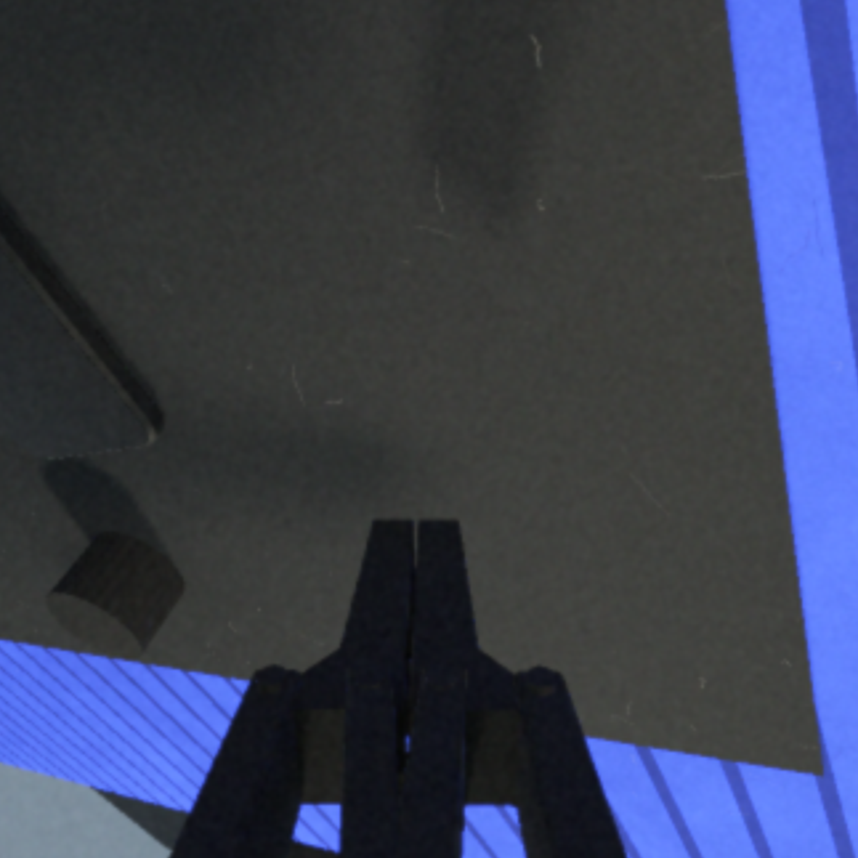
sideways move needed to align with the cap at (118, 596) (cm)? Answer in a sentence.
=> The lateral shift required before the jaws line up with the cap at (118, 596) is 12.1 centimetres to the left.
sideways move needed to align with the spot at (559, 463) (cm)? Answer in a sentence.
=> The lateral shift required before the jaws line up with the spot at (559, 463) is 3.7 centimetres to the right.
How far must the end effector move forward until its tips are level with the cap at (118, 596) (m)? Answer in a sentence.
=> The along-axis distance from the fingertips to the cap at (118, 596) works out to 0.097 metres.
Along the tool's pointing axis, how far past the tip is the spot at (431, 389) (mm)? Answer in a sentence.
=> In the pointing direction, the distance still to close between the jaws and the spot at (431, 389) is 35 millimetres.
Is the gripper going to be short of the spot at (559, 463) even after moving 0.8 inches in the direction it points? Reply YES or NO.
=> YES
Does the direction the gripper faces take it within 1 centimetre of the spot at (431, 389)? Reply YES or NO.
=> NO
